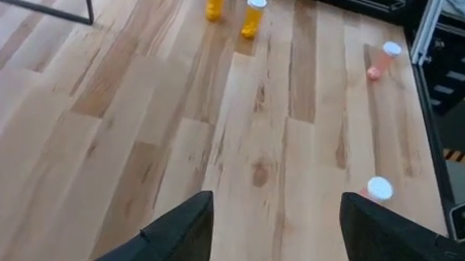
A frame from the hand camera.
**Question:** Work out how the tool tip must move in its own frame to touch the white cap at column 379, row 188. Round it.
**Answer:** 13 cm to the right, then 11 cm down, then 23 cm forward

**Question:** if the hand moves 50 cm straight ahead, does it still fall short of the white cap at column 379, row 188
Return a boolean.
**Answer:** False

